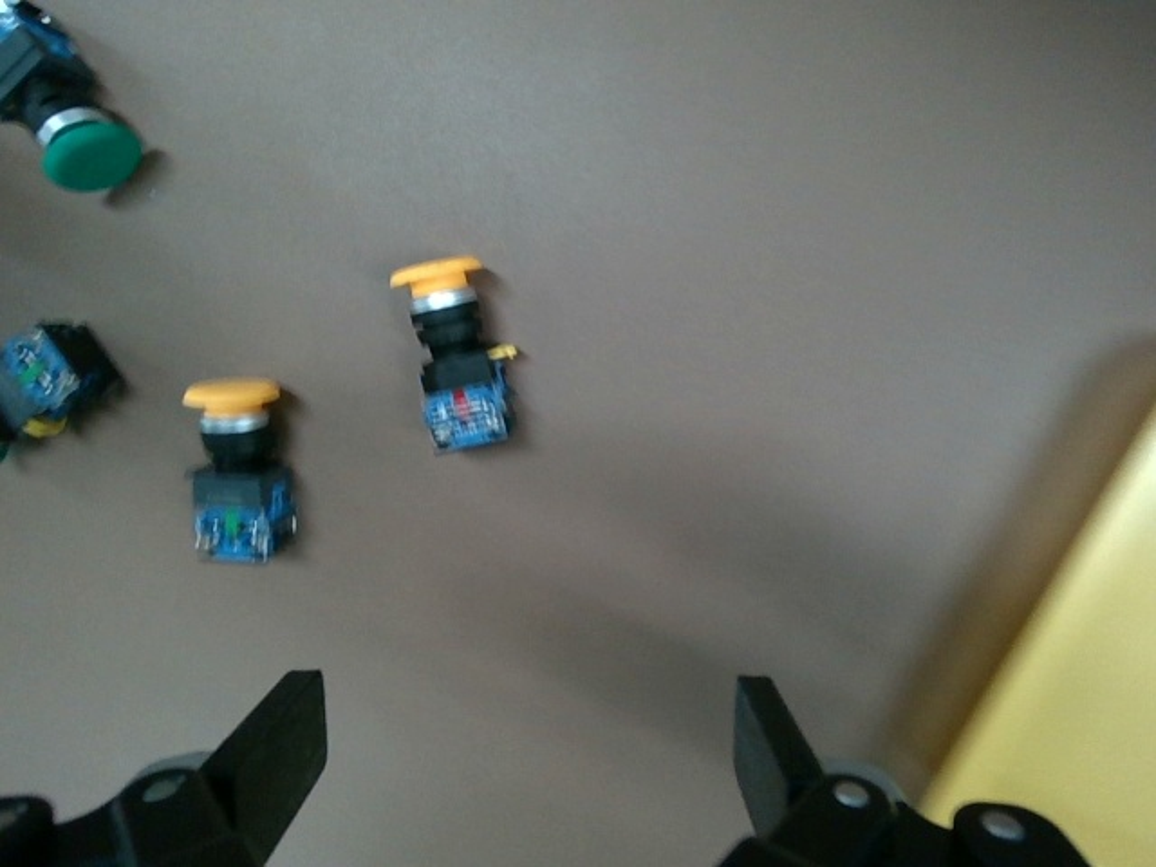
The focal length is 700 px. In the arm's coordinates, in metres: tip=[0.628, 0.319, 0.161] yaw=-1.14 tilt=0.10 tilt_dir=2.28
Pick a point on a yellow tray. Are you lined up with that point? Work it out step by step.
Yellow tray: pixel (1086, 698)
Where the gripper would land: (587, 515)
Offset right in the image ≈ 0.227 m
Offset up in the image ≈ -0.083 m
Image right, in the arm's axes = (cos(yaw), sin(yaw)) = (cos(-1.14), sin(-1.14)) = (0.418, -0.909)
Image up, in the arm's axes = (-sin(yaw), cos(yaw)) = (0.909, 0.418)
Move = offset right * image right + offset up * image up = 0.227 * (0.418, -0.909) + (-0.083) * (0.909, 0.418) = (0.019, -0.241) m
New position = tip + move = (0.628, 0.319) + (0.019, -0.241) = (0.647, 0.078) m
Distance to move = sqrt(0.019^2 + (-0.241)^2) = 0.242 m
Lined up (within 0.02 m)? 0.242 >= 0.02, so no
